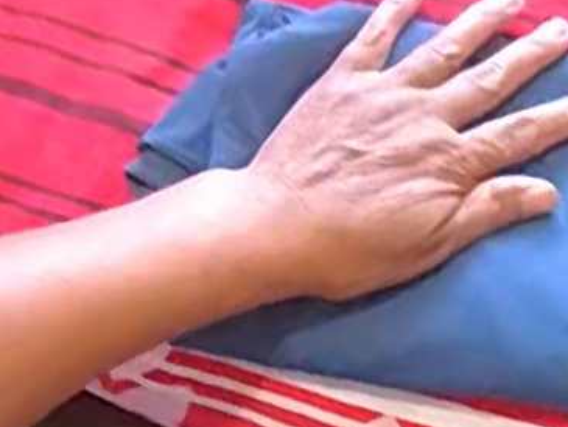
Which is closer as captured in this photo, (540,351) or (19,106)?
(540,351)

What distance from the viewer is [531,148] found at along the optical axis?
1.528 ft

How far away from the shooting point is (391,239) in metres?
0.430

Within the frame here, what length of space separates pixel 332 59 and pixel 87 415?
1.678 feet

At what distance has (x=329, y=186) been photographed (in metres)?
0.431

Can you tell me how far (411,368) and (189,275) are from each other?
11.3 cm

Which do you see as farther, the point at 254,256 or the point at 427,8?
the point at 427,8

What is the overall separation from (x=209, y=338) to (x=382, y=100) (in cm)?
12.4

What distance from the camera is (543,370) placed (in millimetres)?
440

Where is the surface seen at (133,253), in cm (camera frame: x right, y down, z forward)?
(-5.4, 1.4, 38.4)

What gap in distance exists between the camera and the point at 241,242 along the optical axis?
0.403 metres

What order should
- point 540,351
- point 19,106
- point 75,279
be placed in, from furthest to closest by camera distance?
point 19,106 > point 540,351 > point 75,279

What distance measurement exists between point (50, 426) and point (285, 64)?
1.691ft

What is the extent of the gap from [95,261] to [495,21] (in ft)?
0.724

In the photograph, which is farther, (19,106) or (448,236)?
(19,106)

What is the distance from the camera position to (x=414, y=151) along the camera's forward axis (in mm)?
443

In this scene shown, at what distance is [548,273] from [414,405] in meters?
0.078

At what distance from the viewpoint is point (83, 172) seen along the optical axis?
0.487 m

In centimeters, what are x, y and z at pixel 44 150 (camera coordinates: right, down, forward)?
(-10.9, -2.9, 49.1)

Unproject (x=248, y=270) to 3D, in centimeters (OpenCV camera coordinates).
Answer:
(-1.3, 2.1, 40.5)

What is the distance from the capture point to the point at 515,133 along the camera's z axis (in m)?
0.464

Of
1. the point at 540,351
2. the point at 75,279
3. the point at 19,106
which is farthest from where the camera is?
the point at 19,106

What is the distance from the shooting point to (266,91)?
18.49 inches
